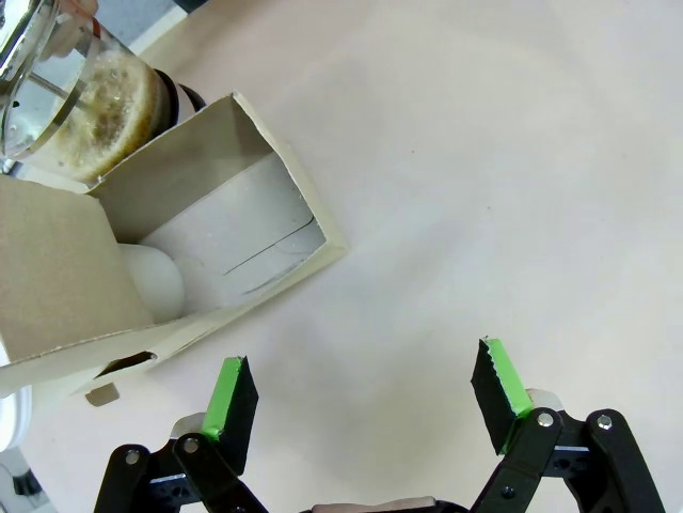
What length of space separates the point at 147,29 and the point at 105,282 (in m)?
1.714

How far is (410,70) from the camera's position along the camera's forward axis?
9.69 inches

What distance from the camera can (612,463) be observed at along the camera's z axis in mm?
66

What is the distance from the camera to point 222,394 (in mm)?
108

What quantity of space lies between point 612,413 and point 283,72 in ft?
0.917

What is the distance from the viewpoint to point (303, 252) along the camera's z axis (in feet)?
0.812

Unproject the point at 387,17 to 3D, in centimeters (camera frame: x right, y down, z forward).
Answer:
(3.5, -18.5, 25.1)

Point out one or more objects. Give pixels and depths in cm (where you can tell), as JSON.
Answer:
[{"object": "glass jug", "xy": [43, 64]}, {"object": "drink", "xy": [108, 107], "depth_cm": 15.9}, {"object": "carrier", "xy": [229, 241], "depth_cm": 25.6}]

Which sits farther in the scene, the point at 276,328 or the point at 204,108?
the point at 276,328

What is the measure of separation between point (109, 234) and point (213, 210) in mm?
99

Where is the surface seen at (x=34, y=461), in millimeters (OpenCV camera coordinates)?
(-329, 213, 278)

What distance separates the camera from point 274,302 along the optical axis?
0.249 metres

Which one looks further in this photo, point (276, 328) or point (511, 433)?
point (276, 328)

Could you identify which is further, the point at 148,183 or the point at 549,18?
the point at 549,18

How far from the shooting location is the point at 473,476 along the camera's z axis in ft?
0.726

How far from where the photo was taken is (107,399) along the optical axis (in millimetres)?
262

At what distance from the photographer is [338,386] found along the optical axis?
23.9 centimetres

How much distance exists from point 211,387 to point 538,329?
22.3 cm
